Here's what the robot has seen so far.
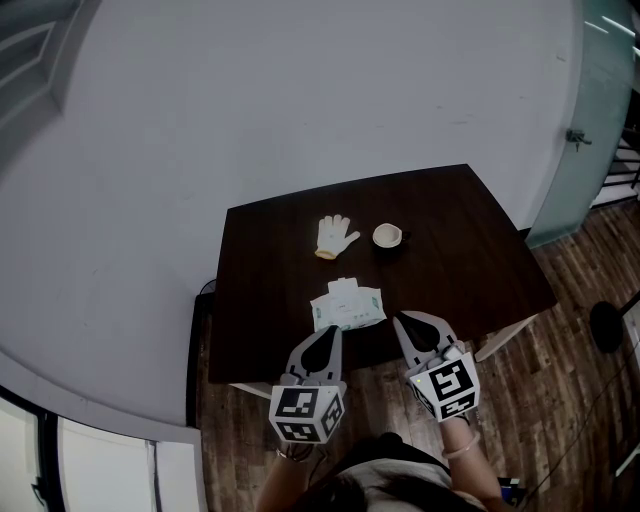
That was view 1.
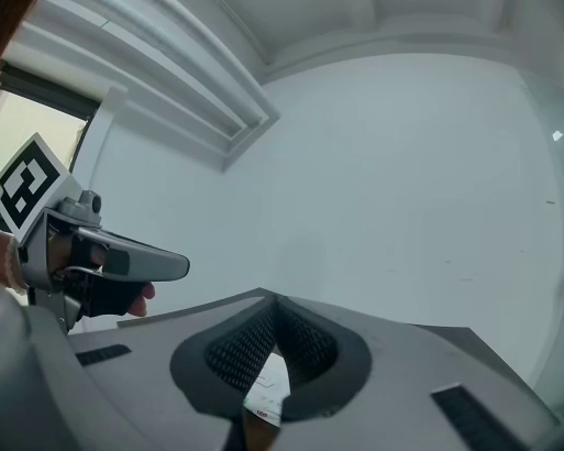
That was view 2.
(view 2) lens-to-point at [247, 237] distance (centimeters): 120.5
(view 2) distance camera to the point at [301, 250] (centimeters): 99.9
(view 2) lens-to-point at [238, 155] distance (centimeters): 139.8
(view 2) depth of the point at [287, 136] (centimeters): 116.8
